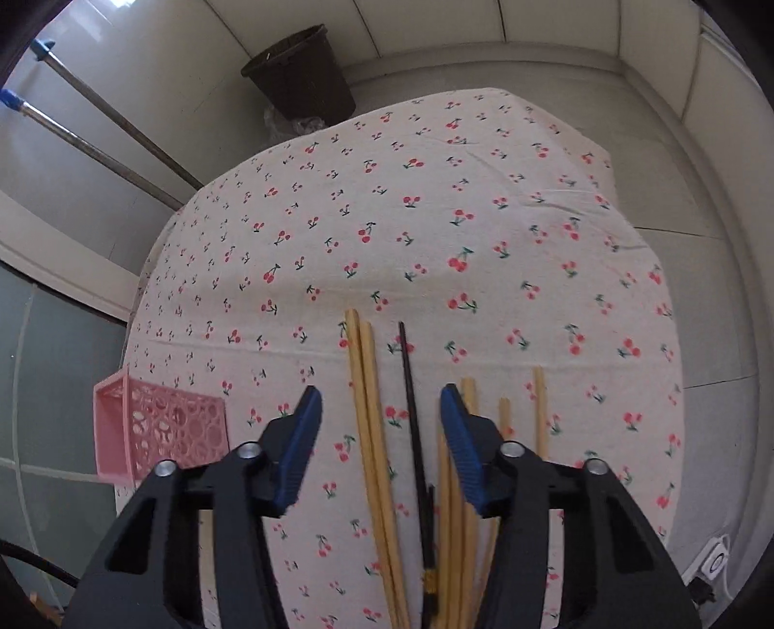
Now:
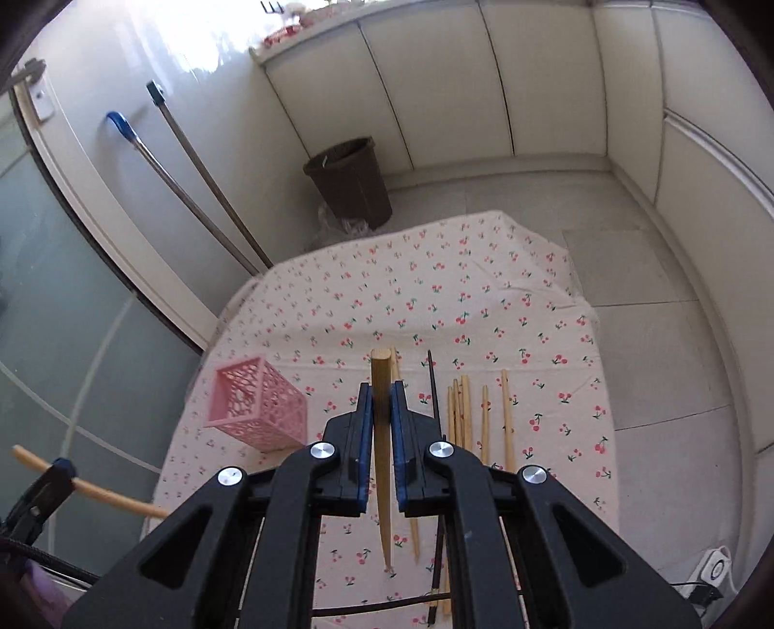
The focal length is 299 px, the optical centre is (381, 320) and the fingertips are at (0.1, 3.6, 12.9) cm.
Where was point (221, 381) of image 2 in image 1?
[106, 406]
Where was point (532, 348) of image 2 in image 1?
[589, 324]
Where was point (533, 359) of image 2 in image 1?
[591, 346]
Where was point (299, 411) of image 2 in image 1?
[214, 425]
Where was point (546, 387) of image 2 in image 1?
[610, 403]
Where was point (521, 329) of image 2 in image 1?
[568, 285]
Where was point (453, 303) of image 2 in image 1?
[442, 228]
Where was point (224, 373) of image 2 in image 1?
[106, 394]
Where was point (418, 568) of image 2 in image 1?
out of view
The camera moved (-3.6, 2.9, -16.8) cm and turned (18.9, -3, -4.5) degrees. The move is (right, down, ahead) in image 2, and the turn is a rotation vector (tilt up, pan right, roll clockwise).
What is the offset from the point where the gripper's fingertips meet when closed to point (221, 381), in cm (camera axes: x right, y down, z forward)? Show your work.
In image 1: (106, 406)
Lens distortion: too large to triangulate
Depth ≈ 30.5 cm
Right of the camera ≈ -18.5 cm
Down from the camera ≈ 7.1 cm
Offset = (right, down, depth) - fingertips = (-18.5, 7.1, 30.5) - (0.1, 3.6, 12.9) = (-18.6, 3.5, 17.6) cm
Would the fingertips close on that exact spot? no
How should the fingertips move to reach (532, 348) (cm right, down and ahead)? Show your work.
In image 1: (589, 324)
Lens distortion: noticeable, but triangulation still works here
Without the rotation = (589, 324) rotated by (-18.9, 3, 4.5) degrees = (625, 449)
Parallax in y = 449 - 348 = 101 px
Pixels from centre = 449 - 320 = 129 px
Depth = (focal length · move down - pixels from centre · move ahead) / parallax = (299 · 2.9 - 129 · (-16.8)) / 101 = (867.1 - (-2167.2)) / 101 = 3034.3 / 101 = 30.0 cm
Right of the camera ≈ 16.7 cm
Down from the camera ≈ 3.1 cm
Offset = (right, down, depth) - fingertips = (16.7, 3.1, 30.0) - (0.1, 3.6, 12.9) = (16.6, -0.5, 17.1) cm
Would the fingertips close on that exact spot? no
